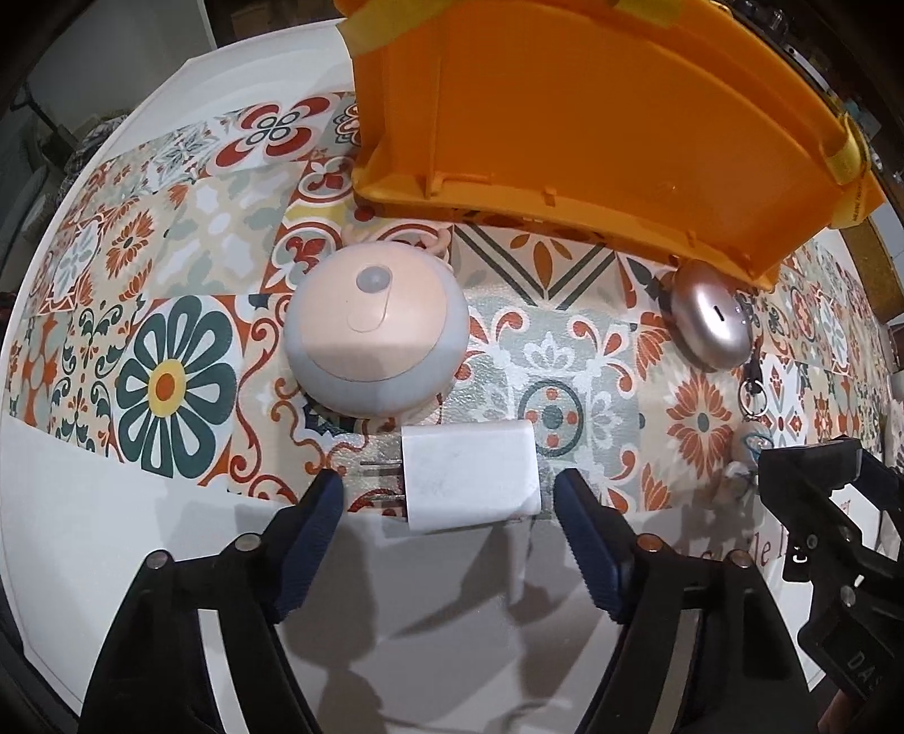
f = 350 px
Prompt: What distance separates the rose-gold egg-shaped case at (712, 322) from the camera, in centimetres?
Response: 13 cm or so.

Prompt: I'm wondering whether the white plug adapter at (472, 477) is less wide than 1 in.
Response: no

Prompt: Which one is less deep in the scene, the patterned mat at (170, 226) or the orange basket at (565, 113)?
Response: Looks like the orange basket.

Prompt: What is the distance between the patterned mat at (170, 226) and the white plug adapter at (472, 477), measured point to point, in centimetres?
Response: Around 24 cm, point to point.

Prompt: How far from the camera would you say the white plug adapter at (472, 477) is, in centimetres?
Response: I'd say 11 cm.

